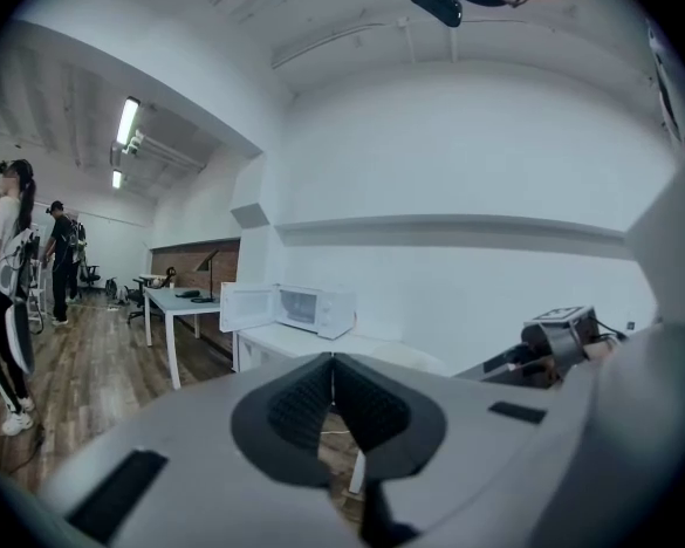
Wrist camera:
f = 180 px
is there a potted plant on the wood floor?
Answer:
No, there's no potted plant on the floor.
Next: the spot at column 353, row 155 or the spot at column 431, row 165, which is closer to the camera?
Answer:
the spot at column 431, row 165
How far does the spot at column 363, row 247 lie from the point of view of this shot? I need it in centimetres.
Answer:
121.1 centimeters
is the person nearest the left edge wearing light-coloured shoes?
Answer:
Yes, white shoes.
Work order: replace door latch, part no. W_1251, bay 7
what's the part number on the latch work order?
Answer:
W_1251
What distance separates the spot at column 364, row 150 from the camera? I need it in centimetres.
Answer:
108.2 centimeters
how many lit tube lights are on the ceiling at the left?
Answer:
Two.
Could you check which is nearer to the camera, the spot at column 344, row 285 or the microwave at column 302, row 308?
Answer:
the microwave at column 302, row 308
